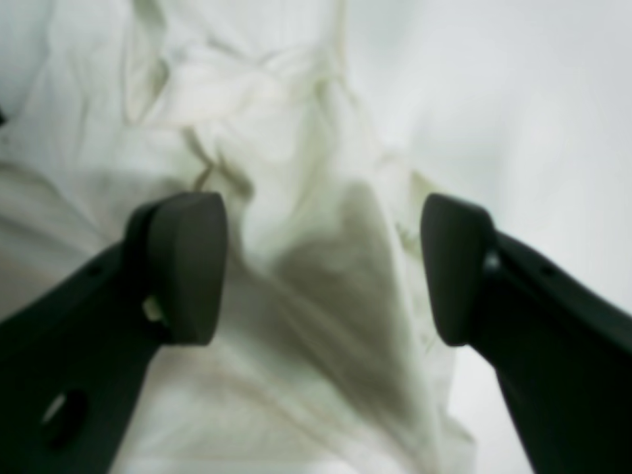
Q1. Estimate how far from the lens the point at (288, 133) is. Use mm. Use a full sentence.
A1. The z-distance from the camera to the point at (288, 133) is 139 mm.

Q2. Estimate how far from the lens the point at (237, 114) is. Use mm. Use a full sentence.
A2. The z-distance from the camera to the point at (237, 114) is 134 mm.

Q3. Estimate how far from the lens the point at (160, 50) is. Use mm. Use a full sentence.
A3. The z-distance from the camera to the point at (160, 50) is 145 mm.

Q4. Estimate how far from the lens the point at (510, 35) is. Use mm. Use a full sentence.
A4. The z-distance from the camera to the point at (510, 35) is 186 mm.

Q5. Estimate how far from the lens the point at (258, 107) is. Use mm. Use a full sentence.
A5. The z-distance from the camera to the point at (258, 107) is 136 mm.

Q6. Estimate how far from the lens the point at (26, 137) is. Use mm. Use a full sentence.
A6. The z-distance from the camera to the point at (26, 137) is 128 mm.

